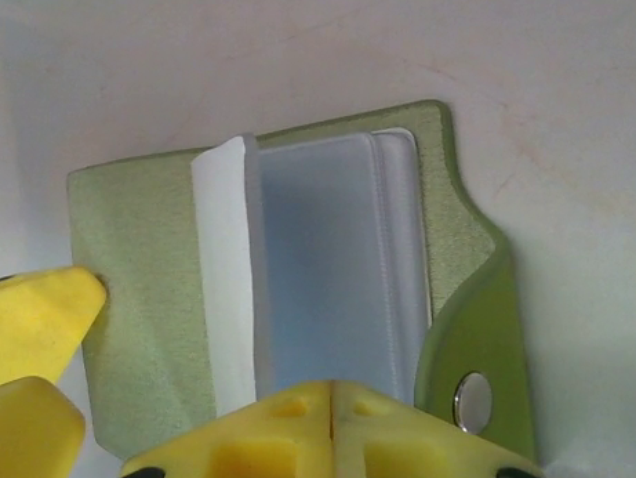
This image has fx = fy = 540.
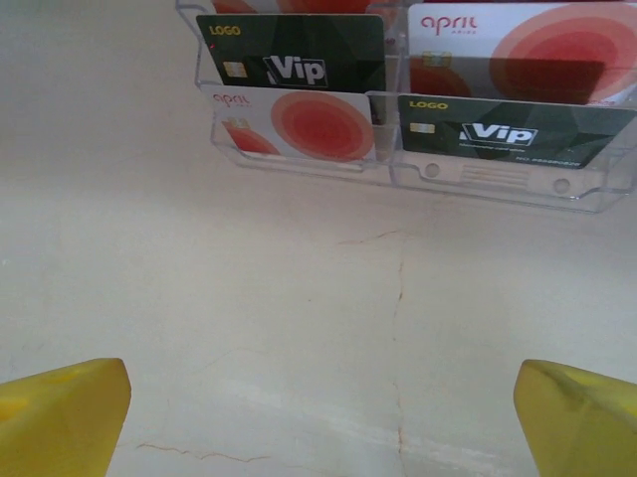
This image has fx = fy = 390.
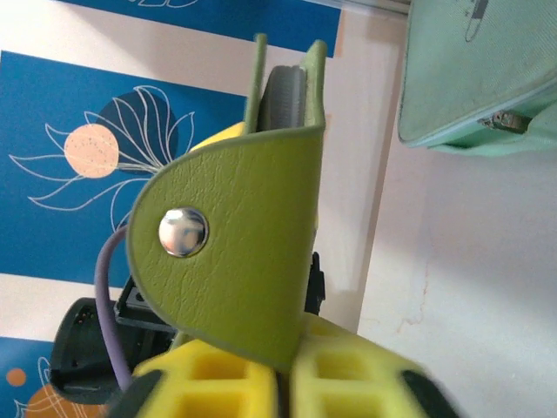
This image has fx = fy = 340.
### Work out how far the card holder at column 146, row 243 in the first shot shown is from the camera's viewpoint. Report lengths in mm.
179

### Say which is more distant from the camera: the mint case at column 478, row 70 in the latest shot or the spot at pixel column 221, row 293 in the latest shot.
mint case at column 478, row 70 in the latest shot

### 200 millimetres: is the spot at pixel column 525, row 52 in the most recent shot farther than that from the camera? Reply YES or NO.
YES

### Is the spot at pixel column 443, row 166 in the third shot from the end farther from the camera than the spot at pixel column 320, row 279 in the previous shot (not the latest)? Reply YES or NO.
NO

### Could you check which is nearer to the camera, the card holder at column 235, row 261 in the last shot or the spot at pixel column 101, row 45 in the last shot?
card holder at column 235, row 261 in the last shot

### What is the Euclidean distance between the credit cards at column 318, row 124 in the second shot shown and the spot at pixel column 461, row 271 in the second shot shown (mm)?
104

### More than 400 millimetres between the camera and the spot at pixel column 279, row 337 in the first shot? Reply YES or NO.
NO

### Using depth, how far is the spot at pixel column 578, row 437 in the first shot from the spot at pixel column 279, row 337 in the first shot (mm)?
72

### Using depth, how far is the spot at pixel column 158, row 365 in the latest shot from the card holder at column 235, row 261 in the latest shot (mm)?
25

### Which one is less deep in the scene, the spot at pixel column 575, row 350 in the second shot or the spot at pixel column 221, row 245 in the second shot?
spot at pixel column 575, row 350 in the second shot

